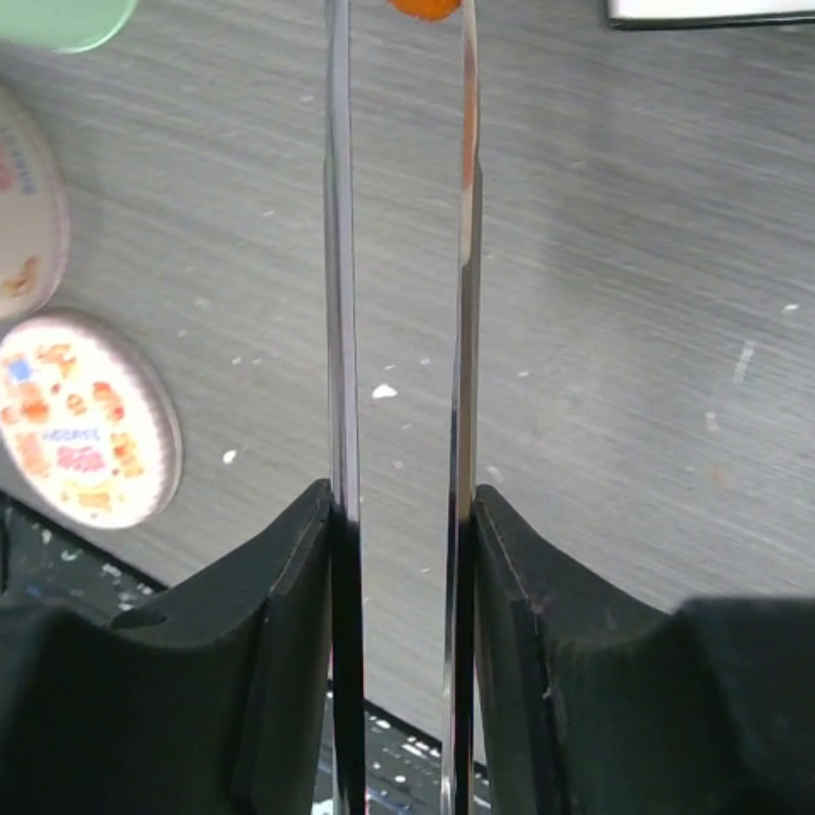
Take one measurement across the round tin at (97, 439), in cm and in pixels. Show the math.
Real span: about 13.0 cm
Edges: (29, 319), (143, 520)
Span in pixels = sqrt((143 - 29)^2 + (520 - 319)^2) = 231 px
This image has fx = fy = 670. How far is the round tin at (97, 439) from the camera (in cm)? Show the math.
Depth = focal length * real span / span in pixels = 670 * 13.0 / 231 = 37.7 cm
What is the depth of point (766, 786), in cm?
3.0
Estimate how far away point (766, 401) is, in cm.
25.3
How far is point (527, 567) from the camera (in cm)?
9.3
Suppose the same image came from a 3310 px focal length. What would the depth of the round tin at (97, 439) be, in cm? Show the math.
Depth = focal length * real span / span in pixels = 3310 * 13.0 / 231 = 186.3 cm
